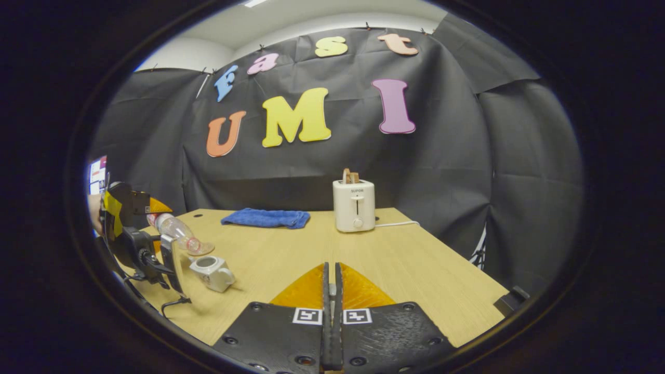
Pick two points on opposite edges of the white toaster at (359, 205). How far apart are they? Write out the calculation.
Actual size: about 12.6 cm
Endpoints: (334, 206), (374, 205)
Size in the image = sqrt((374 - 334)^2 + (206 - 205)^2) = 40 px
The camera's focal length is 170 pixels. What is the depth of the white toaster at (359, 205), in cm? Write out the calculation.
Depth = focal length * actual size / size in the image = 170 * 12.6 / 40 = 53.5 cm
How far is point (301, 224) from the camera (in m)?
0.591
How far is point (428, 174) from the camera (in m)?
0.640
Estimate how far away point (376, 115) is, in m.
0.628
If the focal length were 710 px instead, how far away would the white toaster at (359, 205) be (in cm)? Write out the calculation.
Depth = focal length * actual size / size in the image = 710 * 12.6 / 40 = 223.7 cm
